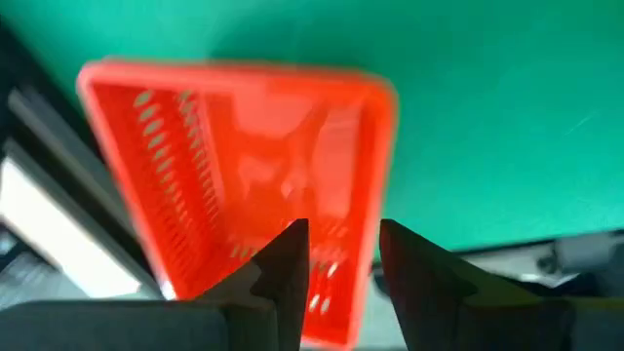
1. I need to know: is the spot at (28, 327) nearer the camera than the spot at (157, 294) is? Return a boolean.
true
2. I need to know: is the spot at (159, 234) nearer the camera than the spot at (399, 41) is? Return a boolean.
false
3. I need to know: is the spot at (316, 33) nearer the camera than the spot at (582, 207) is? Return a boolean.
true
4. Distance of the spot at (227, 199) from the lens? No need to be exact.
~0.21 m
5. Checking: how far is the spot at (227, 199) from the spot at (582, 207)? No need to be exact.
~0.22 m
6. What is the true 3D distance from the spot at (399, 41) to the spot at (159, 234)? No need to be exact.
~0.16 m
